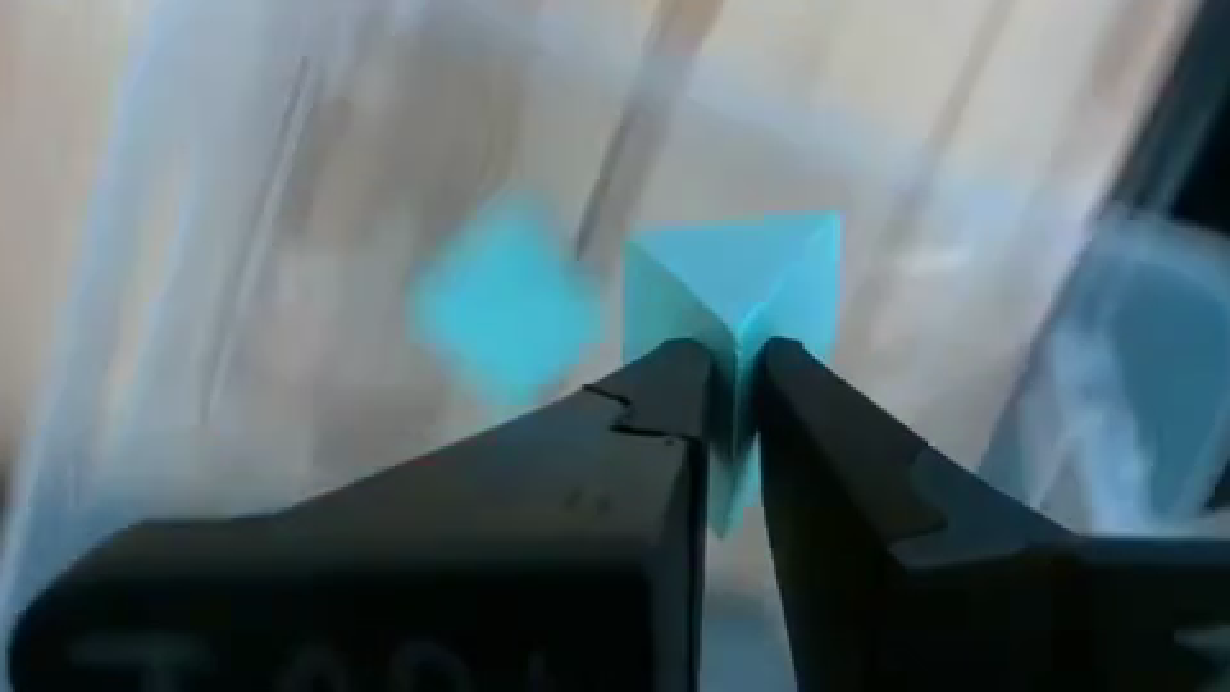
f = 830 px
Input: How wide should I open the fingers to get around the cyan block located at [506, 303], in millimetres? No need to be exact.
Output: 45mm
